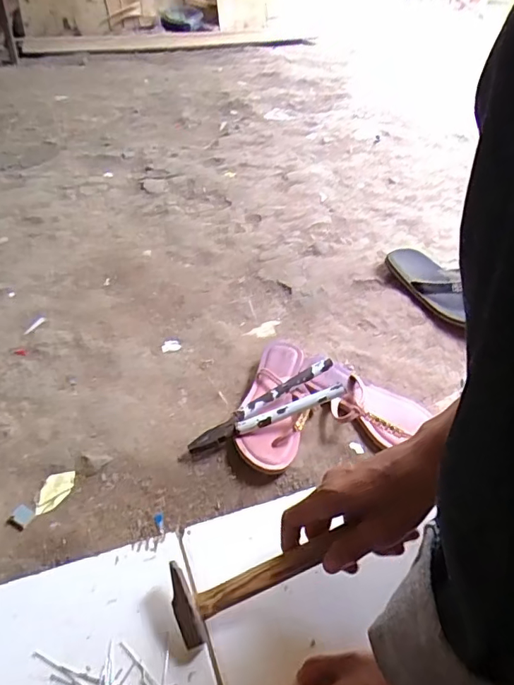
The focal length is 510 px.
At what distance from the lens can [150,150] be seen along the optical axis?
147.5cm

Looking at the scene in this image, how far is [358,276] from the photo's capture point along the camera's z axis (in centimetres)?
95.8

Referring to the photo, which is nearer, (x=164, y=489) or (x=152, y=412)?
(x=164, y=489)

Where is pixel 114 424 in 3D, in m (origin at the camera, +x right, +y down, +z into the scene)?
(-0.197, 0.113, 0.704)

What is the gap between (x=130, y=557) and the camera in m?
0.467

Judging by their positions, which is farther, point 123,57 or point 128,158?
point 123,57

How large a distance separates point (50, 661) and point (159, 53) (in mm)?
2423

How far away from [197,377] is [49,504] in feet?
0.892

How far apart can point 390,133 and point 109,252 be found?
955 mm

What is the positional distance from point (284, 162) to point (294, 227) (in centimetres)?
35.9

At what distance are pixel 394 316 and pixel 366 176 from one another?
58.0 cm

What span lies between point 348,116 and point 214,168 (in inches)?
22.71

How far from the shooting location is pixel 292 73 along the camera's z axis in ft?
6.620

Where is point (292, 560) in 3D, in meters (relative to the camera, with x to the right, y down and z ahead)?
(0.029, 0.179, 0.421)

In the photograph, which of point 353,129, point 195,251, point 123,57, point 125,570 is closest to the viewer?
point 125,570

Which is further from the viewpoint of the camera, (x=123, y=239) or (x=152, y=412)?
(x=123, y=239)

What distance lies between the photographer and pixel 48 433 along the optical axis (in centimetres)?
68.9

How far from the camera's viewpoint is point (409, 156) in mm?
1416

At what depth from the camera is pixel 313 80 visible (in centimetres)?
196.2

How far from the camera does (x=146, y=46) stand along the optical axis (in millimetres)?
2457

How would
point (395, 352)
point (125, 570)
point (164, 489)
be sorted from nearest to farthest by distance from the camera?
point (125, 570)
point (164, 489)
point (395, 352)

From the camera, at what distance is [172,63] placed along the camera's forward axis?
6.973ft

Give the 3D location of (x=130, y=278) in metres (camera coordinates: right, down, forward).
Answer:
(-0.248, -0.125, 1.000)
